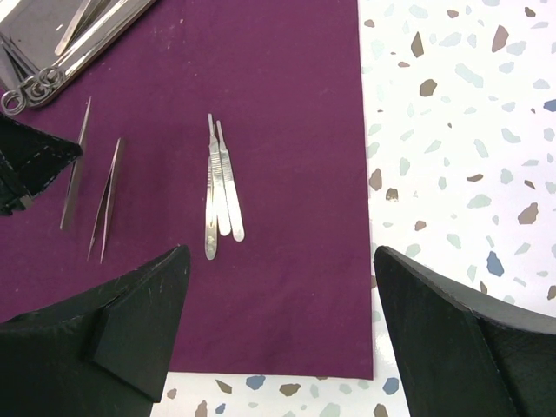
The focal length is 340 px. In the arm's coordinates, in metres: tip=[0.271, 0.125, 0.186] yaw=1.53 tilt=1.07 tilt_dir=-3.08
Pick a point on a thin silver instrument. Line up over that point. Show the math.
Thin silver instrument: at (232, 203)
Going straight down, the gripper lands at: (317, 265)
Error right in the image ≈ -0.081 m
Error up in the image ≈ 0.060 m
Image right, in the arm's axes = (cos(yaw), sin(yaw)) = (cos(1.53), sin(1.53)) = (0.041, 0.999)
Image up, in the arm's axes = (-sin(yaw), cos(yaw)) = (-0.999, 0.041)
Move = error right × image right + error up × image up = -0.081 × (0.041, 0.999) + 0.060 × (-0.999, 0.041) = (-0.063, -0.078) m
New position = tip + move = (0.271, 0.125) + (-0.063, -0.078) = (0.208, 0.047) m
Distance to move = √((-0.063)² + (-0.078)²) = 0.100 m
Already lined up (within 0.02 m)? 0.100 ≥ 0.02, so no
